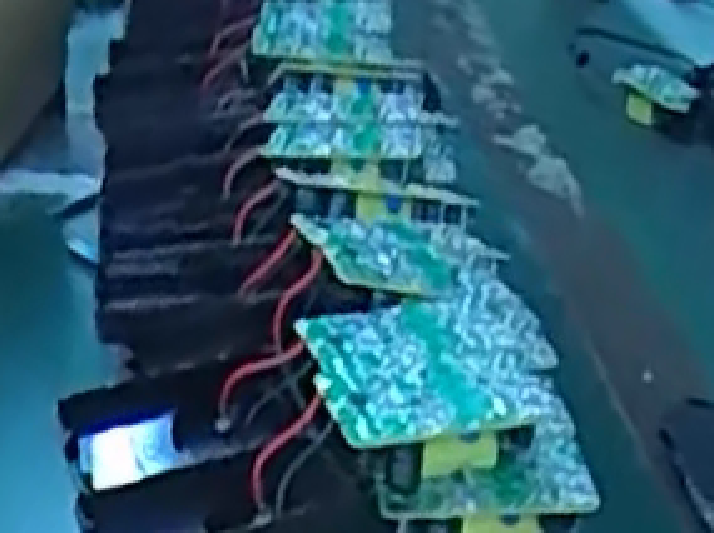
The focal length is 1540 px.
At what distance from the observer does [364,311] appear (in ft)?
1.60

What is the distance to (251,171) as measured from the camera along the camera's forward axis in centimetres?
62.6

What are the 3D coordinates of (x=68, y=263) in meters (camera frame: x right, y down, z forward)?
(-0.147, -0.001, 0.795)

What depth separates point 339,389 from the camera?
438 mm

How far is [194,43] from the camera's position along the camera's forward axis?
2.643ft

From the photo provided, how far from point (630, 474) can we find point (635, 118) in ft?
1.48

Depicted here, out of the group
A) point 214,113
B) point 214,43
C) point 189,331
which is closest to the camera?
point 189,331

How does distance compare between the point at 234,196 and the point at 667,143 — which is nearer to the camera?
the point at 234,196

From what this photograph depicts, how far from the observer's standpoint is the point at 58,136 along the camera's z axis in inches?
38.04

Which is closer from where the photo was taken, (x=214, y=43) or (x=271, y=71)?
(x=271, y=71)

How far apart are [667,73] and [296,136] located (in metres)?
0.40

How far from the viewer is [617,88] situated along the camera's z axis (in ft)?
3.33

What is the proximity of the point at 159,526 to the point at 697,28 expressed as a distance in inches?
33.79

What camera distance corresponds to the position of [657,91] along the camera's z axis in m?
0.98

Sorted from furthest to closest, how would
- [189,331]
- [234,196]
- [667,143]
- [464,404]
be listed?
[667,143], [234,196], [189,331], [464,404]

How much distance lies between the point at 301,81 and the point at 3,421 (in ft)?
0.73

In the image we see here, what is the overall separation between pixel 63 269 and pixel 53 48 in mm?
192

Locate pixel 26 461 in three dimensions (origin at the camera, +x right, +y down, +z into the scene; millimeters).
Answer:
(-159, 94, 745)

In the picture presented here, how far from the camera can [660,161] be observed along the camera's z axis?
1.03m

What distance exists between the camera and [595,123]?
1070mm

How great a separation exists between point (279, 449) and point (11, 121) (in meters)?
0.48

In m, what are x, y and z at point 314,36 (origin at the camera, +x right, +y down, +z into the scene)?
(-0.020, -0.111, 0.753)

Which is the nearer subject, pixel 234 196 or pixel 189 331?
pixel 189 331
